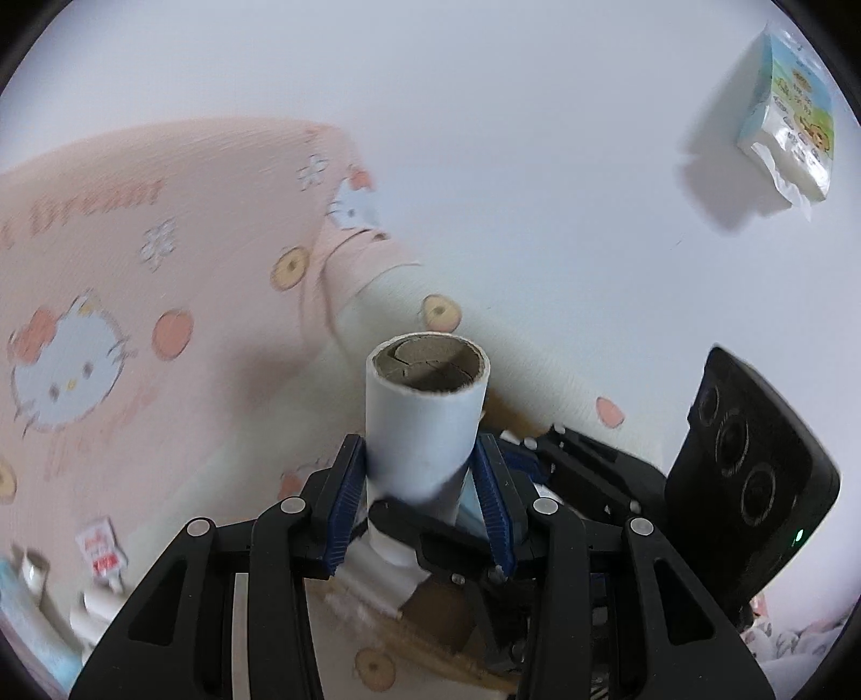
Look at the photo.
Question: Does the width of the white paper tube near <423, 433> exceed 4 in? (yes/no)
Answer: No

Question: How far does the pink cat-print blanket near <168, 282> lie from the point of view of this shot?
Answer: 12.0 in

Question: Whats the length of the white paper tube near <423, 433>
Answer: 2.4 in

